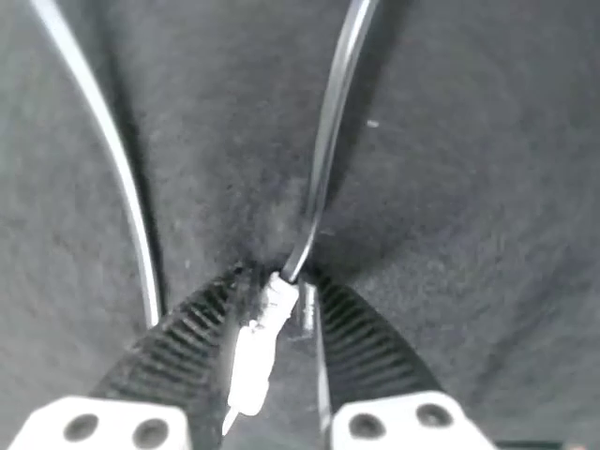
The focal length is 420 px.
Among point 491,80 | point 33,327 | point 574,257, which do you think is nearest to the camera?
point 491,80

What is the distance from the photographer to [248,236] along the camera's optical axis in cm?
11.2

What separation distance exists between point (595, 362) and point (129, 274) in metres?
0.137

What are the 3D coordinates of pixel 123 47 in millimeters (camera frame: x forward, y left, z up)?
(90, 36, 36)

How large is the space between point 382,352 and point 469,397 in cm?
6.4

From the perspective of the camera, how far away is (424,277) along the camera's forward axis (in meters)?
0.115

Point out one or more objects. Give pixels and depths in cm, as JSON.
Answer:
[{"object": "white plug", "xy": [255, 348], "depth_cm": 12.3}]

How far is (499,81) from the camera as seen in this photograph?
3.42 inches

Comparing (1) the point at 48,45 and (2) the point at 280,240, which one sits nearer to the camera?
(1) the point at 48,45

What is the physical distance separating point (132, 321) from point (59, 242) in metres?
0.032

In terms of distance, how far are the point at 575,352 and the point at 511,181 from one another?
0.205 ft

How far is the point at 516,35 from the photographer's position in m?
0.082

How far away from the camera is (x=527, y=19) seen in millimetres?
81

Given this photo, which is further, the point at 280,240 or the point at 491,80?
the point at 280,240

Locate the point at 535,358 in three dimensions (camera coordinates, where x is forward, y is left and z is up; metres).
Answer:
(0.126, -0.071, -0.041)

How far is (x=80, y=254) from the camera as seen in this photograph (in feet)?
0.387

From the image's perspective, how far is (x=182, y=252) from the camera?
0.114 metres

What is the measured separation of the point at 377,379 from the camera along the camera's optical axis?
0.284 ft
